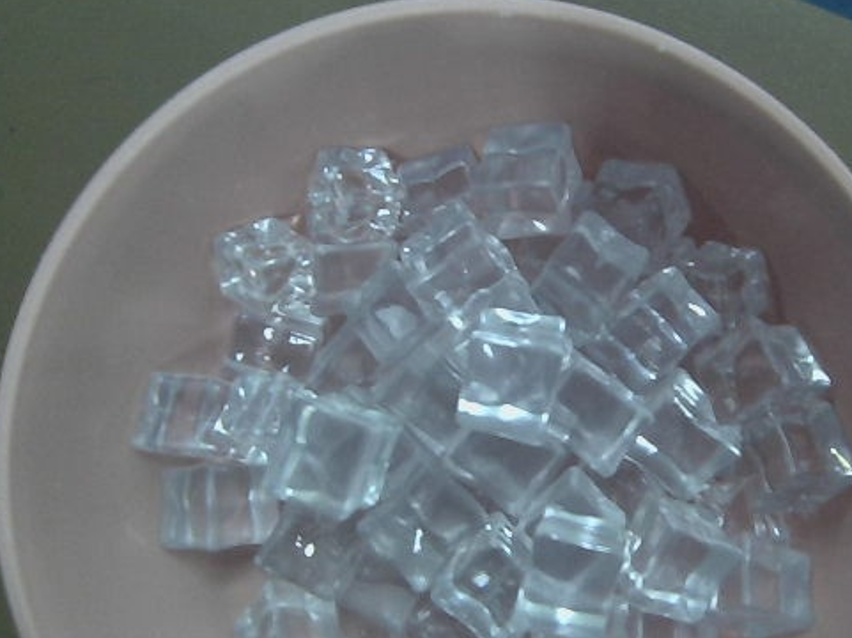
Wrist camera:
Based on the photo, is the ice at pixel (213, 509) too wide to grip with fingers that open to 0.07 metres?
No.
where is the bowl at pixel (126, 619) relative to the ice at pixel (213, 509) in camera left/right, up/down, forward/back terms?
Left: 0.013 metres / down: 0.023 metres / back: 0.020 metres.
